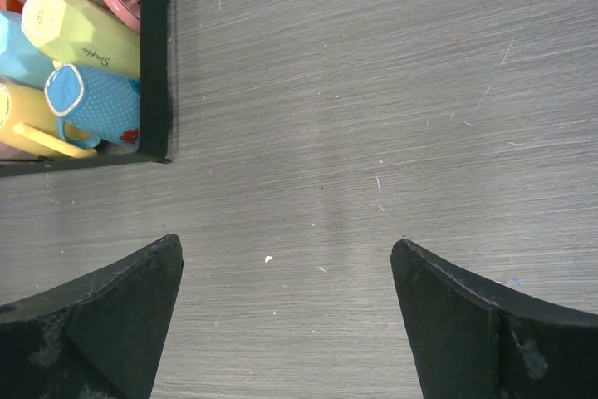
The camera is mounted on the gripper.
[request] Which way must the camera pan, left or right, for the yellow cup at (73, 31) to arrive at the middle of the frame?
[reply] Left.
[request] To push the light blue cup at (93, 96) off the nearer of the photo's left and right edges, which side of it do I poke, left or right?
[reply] Right.
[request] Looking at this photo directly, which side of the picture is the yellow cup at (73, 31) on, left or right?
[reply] Left.
